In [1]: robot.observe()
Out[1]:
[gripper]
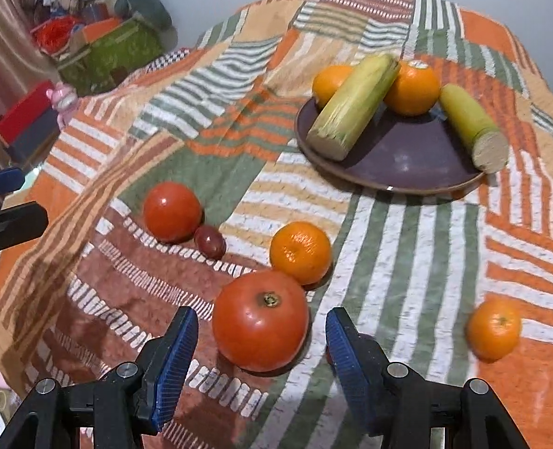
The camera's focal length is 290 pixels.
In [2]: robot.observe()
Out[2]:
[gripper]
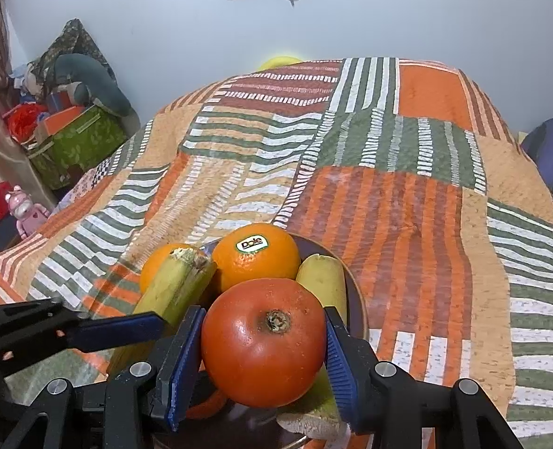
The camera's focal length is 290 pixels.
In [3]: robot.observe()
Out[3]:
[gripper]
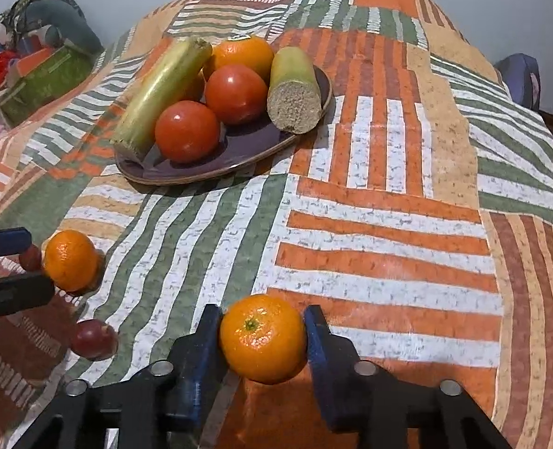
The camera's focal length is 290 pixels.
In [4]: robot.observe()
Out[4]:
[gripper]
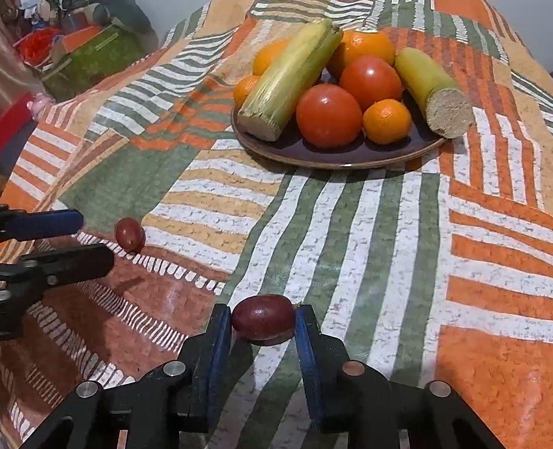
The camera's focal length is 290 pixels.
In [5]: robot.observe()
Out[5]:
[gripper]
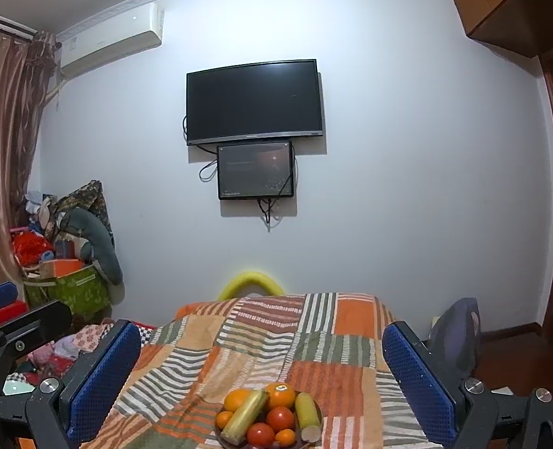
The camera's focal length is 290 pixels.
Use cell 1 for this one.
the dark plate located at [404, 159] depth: 22.3 cm.
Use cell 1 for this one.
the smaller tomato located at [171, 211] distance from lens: 20.0 cm.
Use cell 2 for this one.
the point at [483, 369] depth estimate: 13.0 cm.
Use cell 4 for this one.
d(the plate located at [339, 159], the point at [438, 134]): 7.3 cm.
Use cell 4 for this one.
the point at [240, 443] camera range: 8.9 cm.
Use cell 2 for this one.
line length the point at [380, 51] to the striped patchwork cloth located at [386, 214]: 99.8 cm.
